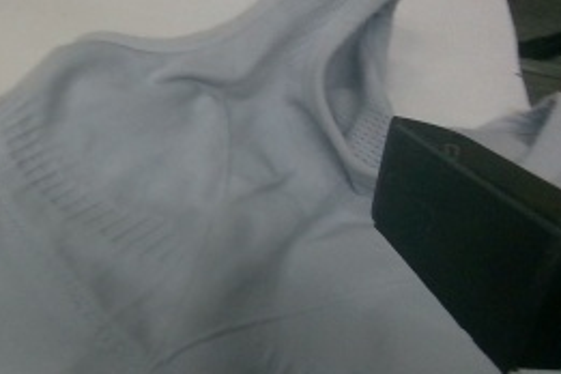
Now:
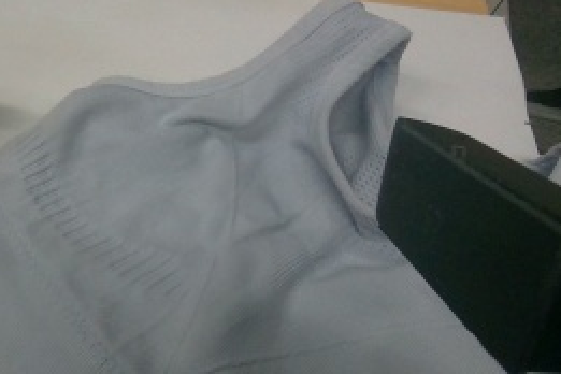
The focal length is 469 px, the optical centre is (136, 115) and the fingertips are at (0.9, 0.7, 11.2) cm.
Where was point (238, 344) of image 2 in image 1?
[236, 307]
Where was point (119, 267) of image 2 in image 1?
[111, 233]
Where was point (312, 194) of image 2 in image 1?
[307, 151]
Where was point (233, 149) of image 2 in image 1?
[225, 106]
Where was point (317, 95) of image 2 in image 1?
[311, 49]
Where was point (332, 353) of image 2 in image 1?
[329, 312]
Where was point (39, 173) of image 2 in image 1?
[23, 136]
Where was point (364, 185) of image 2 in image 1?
[359, 142]
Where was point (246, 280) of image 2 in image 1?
[242, 242]
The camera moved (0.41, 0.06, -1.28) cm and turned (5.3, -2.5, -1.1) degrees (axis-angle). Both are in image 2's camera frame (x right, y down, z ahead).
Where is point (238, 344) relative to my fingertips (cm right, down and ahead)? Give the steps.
Same point in image 1: (236, 307)
Lens distortion: small
Corrected for the turn = (236, 307) rotated by (-5.3, 2.5, 1.1) degrees = (258, 364)
Shift in x = 258 − 238 = 20 px
Pixels from centre = 258 − 136 = 122 px
Depth = (focal length × move right − pixels from centre × move ahead) / shift = (469 × 0.41 − 122 × (-1.28)) / 20 = (192.29 − (-156.16)) / 20 = 348.45 / 20 = 17.4 cm
Right of the camera = (x − centre x) × depth / focal length = (238 − 136) × 17.4 / 469 = 3.8 cm
Down from the camera = (y − centre y) × depth / focal length = (344 − 115) × 17.4 / 469 = 8.5 cm
Offset = (right, down, depth) − fingertips = (3.8, 8.5, 17.4) − (0.9, 0.7, 11.2) = (2.9, 7.8, 6.2) cm
Would the fingertips close on that exact spot? no
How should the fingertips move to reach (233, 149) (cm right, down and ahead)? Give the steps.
Same point in image 1: (225, 106)
Lens distortion: small
Corrected for the turn = (225, 106) rotated by (-5.3, 2.5, 1.1) degrees = (246, 152)
Shift in x = 246 − 233 = 13 px
Pixels from centre = 246 − 136 = 110 px
Depth = (focal length × move right − pixels from centre × move ahead) / shift = (469 × 0.41 − 110 × (-1.28)) / 13 = (192.29 − (-140.8)) / 13 = 333.09 / 13 = 25.6 cm
Right of the camera = (x − centre x) × depth / focal length = (233 − 136) × 25.6 / 469 = 5.3 cm
Down from the camera = (y − centre y) × depth / focal length = (149 − 115) × 25.6 / 469 = 1.9 cm
Offset = (right, down, depth) − fingertips = (5.3, 1.9, 25.6) − (0.9, 0.7, 11.2) = (4.4, 1.2, 14.4) cm
Would the fingertips close on that exact spot? no
